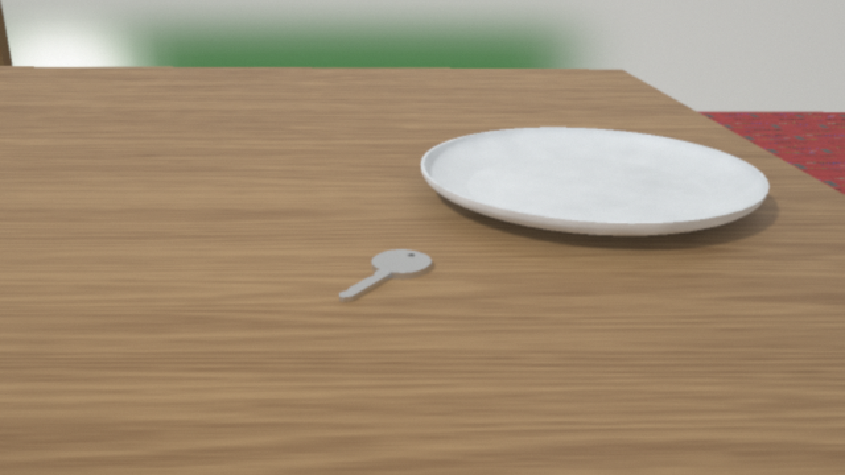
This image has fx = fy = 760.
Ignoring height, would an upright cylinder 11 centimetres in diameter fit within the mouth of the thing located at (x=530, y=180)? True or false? True.
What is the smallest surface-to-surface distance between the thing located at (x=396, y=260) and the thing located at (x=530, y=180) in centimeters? 5
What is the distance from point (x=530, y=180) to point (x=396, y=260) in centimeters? 15
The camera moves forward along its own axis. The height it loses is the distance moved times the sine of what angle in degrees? 21
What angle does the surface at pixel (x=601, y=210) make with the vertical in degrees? 90
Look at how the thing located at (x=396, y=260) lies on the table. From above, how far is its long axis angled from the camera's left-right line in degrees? 48
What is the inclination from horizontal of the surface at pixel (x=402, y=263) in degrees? 1
